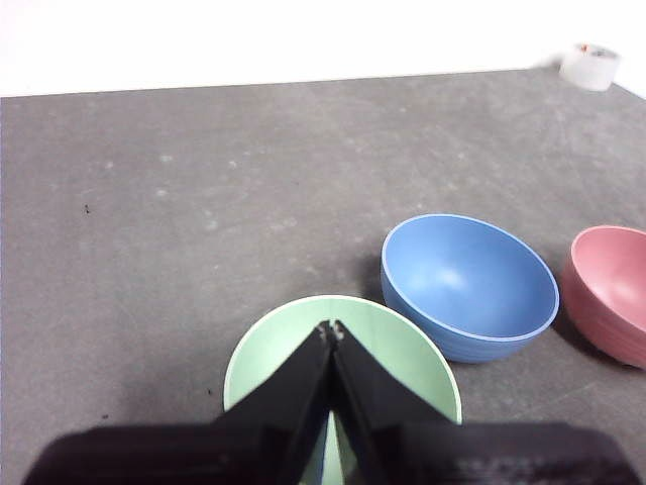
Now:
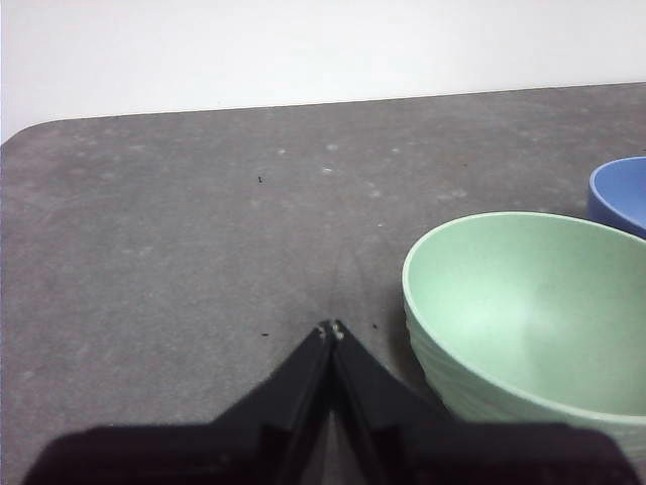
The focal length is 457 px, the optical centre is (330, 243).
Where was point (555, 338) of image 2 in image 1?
hidden
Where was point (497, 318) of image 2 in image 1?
hidden
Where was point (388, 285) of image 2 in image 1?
[224, 342]
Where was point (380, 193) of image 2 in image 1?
[216, 224]
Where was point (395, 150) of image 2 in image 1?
[232, 162]
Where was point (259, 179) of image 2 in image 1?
[86, 208]
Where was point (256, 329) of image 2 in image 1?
[96, 412]
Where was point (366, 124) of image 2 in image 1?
[203, 124]
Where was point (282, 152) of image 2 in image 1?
[110, 165]
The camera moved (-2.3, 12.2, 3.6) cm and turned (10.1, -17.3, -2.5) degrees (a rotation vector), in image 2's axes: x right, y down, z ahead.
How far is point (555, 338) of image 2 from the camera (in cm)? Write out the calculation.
Same point in image 1: hidden, so can't triangulate
Depth by eye ≈ 28.1 cm
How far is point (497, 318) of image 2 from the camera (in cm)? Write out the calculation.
Same point in image 1: hidden, so can't triangulate
Depth by eye ≈ 29.4 cm
